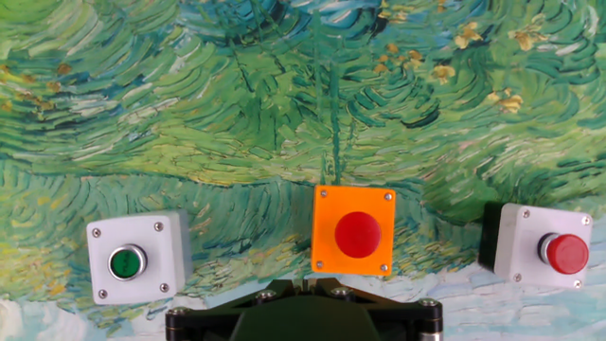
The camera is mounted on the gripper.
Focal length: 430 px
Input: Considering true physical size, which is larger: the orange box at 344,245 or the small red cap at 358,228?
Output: orange box
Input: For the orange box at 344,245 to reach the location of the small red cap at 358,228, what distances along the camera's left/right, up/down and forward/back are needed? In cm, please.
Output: right 1.2, up 1.4 and forward 0.1
